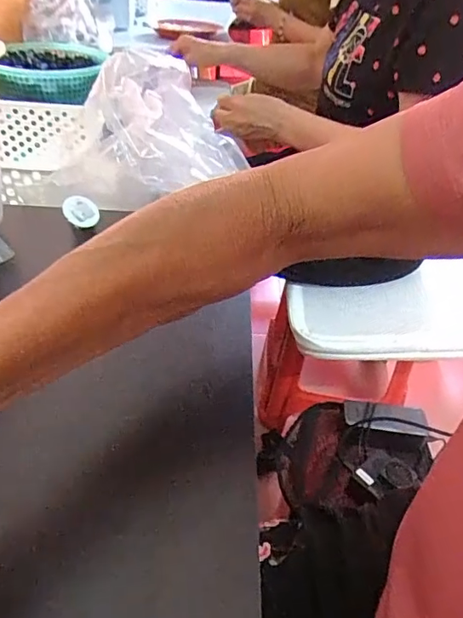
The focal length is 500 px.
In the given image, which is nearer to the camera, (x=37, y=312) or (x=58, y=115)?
(x=37, y=312)

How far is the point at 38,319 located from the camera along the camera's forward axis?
0.206 metres

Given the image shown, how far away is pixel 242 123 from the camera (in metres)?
0.808

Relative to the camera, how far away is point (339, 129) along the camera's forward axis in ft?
2.621

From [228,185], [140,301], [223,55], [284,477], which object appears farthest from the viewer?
[223,55]

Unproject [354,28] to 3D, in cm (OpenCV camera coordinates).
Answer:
(19.1, -43.6, 77.2)

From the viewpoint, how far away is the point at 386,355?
34.68 inches

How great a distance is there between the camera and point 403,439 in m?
0.772

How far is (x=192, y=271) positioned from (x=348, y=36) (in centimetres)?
70.6

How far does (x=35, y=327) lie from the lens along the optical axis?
20.5cm

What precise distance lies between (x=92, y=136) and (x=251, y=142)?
0.856 feet

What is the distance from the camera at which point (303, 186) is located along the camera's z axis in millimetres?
268

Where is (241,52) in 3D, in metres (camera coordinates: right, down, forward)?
(0.021, -0.543, 1.051)

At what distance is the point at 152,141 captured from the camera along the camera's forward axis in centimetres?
43.1

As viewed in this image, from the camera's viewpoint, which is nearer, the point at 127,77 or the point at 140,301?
the point at 140,301

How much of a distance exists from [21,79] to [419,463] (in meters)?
0.964

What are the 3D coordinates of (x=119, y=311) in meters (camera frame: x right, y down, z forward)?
(-0.053, 0.001, 0.237)

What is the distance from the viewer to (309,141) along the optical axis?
0.823 metres

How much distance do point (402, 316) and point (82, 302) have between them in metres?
0.731

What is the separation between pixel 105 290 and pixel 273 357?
1.010 meters

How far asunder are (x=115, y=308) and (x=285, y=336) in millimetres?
980

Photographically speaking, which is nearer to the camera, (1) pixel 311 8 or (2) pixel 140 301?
(2) pixel 140 301

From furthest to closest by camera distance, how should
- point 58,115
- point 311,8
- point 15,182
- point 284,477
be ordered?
1. point 311,8
2. point 284,477
3. point 58,115
4. point 15,182
